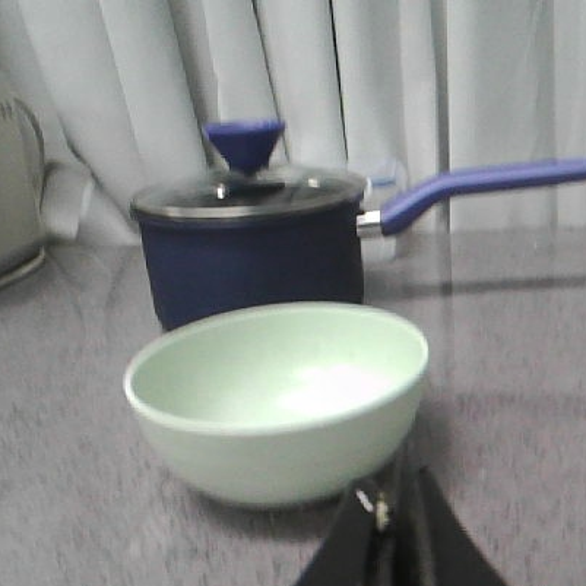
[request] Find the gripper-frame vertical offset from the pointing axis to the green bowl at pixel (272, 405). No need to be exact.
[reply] Down by 4 inches.
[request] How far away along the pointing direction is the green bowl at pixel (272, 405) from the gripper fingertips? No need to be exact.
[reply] 10 inches.
